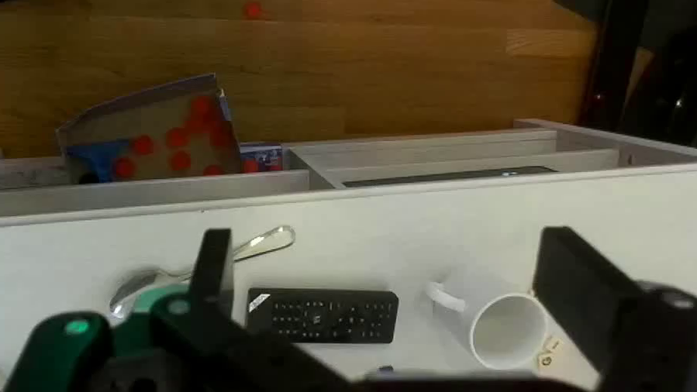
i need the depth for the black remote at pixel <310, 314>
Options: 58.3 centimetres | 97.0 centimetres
58.3 centimetres
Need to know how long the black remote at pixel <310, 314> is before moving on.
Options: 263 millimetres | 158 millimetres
158 millimetres
